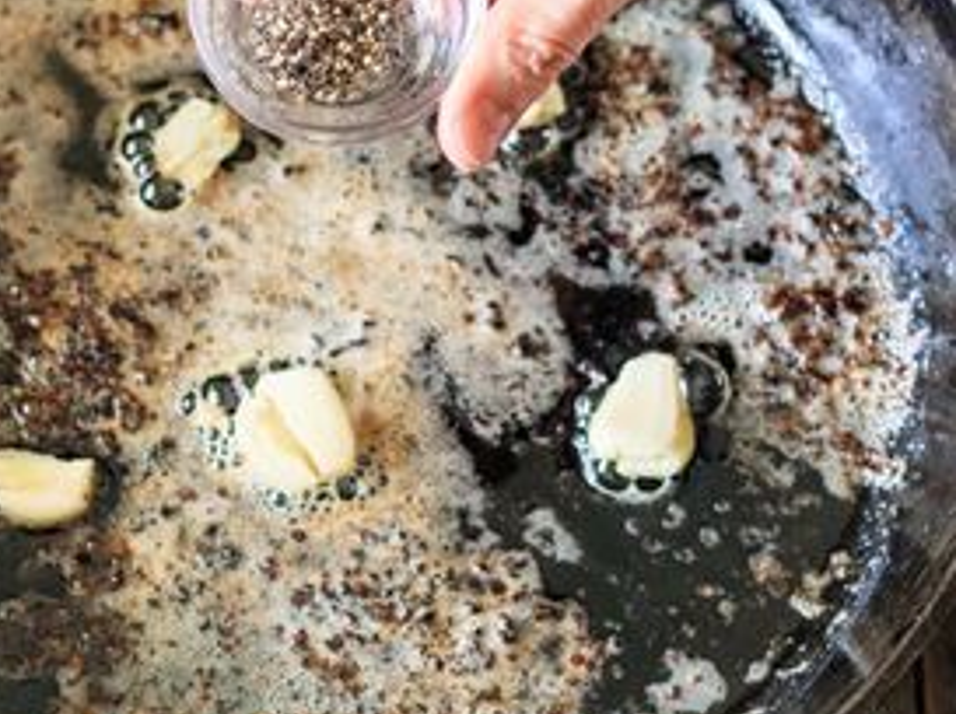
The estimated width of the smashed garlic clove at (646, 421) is 2.2 centimetres.
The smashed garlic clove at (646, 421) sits 78.5 centimetres from the camera.
